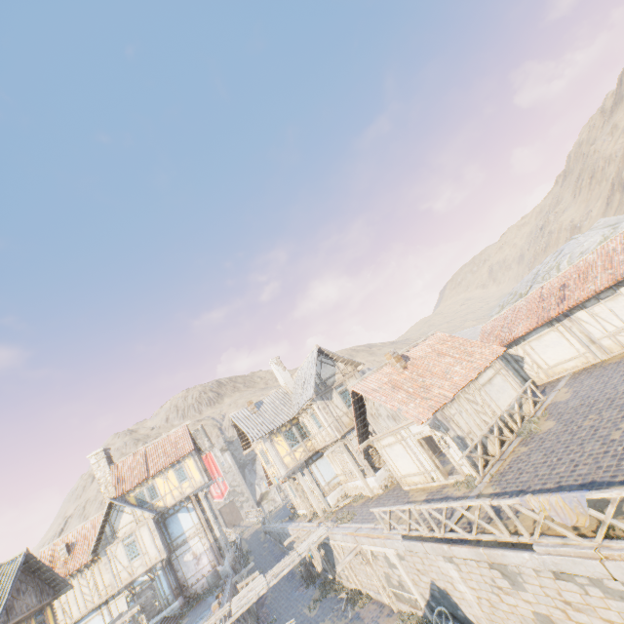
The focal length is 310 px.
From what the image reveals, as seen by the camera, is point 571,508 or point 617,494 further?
point 571,508

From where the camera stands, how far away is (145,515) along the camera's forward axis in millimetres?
25391

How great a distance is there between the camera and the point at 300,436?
78.8ft

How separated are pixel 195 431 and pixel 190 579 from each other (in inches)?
1732

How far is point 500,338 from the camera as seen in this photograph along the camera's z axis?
1938 centimetres

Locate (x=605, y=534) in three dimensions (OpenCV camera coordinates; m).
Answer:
(6.15, 4.66, 6.53)

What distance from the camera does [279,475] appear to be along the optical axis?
22.8 meters

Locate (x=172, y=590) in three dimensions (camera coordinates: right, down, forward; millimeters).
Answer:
(-10552, 20994, 23531)

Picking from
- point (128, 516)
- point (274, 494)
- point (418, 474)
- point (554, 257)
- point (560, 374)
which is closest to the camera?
point (418, 474)

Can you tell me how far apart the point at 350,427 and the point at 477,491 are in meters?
9.87

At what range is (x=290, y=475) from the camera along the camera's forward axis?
2291cm

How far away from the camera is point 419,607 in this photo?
1291cm

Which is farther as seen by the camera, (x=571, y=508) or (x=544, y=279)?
(x=544, y=279)

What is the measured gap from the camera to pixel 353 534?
51.6 ft

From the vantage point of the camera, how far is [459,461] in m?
13.2

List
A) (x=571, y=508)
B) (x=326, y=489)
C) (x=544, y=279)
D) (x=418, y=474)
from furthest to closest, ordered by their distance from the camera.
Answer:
(x=544, y=279)
(x=326, y=489)
(x=418, y=474)
(x=571, y=508)

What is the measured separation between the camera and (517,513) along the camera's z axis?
359 inches

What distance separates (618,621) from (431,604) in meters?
7.69

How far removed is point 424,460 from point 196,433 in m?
61.7

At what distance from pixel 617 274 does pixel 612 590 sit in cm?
1274

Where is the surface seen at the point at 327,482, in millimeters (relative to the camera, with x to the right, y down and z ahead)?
(1134, 12764, 23406)

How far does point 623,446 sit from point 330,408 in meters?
14.7

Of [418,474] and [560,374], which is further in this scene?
[560,374]
